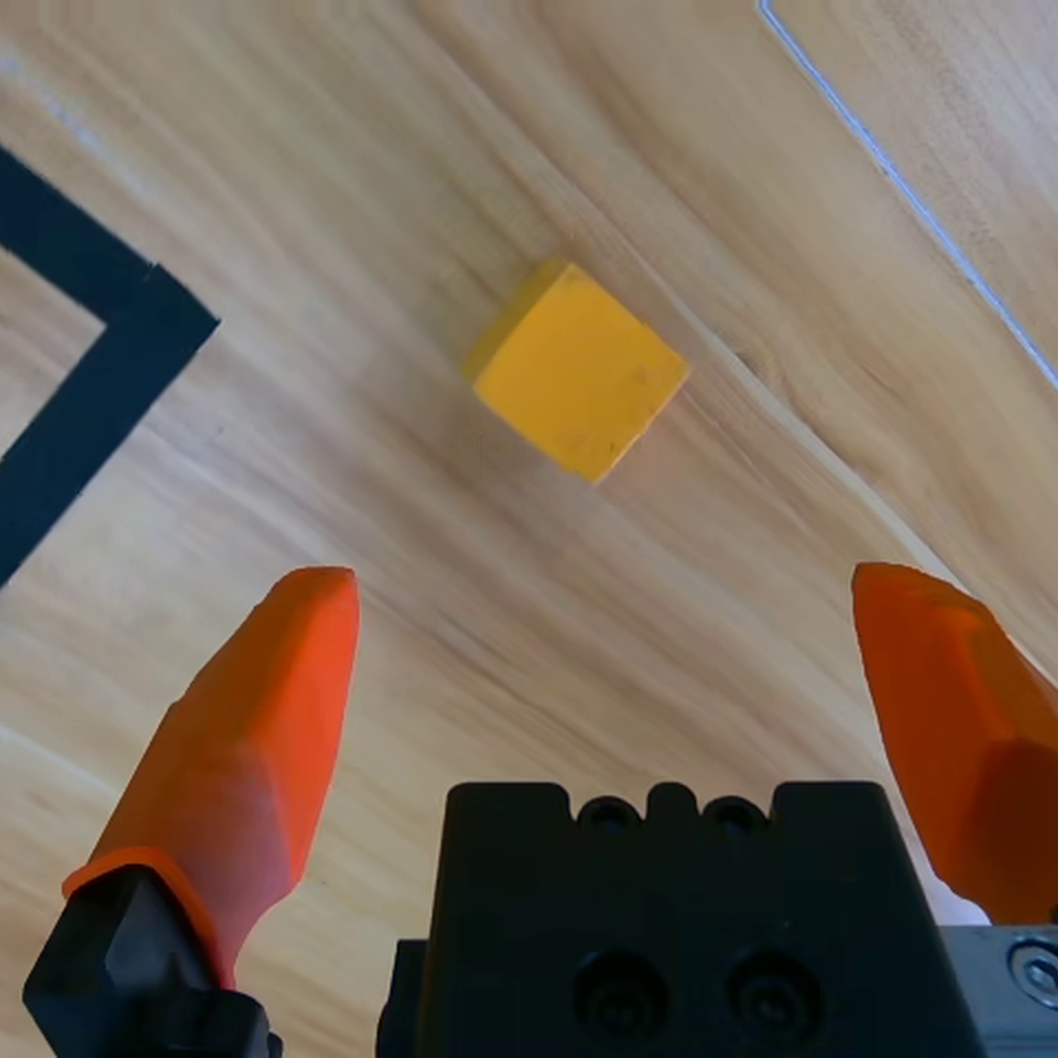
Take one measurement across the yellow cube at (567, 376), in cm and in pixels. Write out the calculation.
Real size: about 3.9 cm
Edges: (521, 433), (627, 306)
Size in the image = sqrt((627 - 521)^2 + (433 - 306)^2) = 165 px
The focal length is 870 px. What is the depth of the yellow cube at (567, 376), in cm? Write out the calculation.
Distance from the camera = focal length * real size / size in the image = 870 * 3.9 / 165 = 20.6 cm
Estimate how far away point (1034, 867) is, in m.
0.101
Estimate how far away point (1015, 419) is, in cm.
27.7
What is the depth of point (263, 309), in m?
0.223
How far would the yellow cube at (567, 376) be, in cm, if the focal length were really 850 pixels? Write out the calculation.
Distance from the camera = focal length * real size / size in the image = 850 * 3.9 / 165 = 20.1 cm
